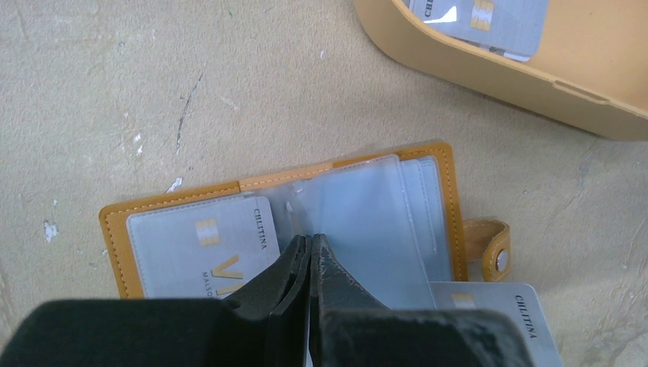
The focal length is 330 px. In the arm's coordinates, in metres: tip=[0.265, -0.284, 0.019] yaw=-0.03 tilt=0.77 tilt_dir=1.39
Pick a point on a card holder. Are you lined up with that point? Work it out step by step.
Card holder: at (494, 245)
Where the gripper would land if lowered vertically: (310, 238)
Gap right in the picture ≈ 0.083 m
Gap up in the picture ≈ -0.001 m
Picture right, in the arm's axes = (cos(yaw), sin(yaw)) = (cos(-0.03), sin(-0.03)) = (1.000, -0.030)
Picture up, in the arm's axes = (-sin(yaw), cos(yaw)) = (0.030, 1.000)
Move = gap right × picture right + gap up × picture up = 0.083 × (1.000, -0.030) + (-0.001) × (0.030, 1.000) = (0.083, -0.003) m
New position = tip + move = (0.265, -0.284) + (0.083, -0.003) = (0.348, -0.287) m
Length of the move = √(0.083² + (-0.003)²) = 0.083 m
Lined up (within 0.02 m)? 0.083 ≥ 0.02, so no
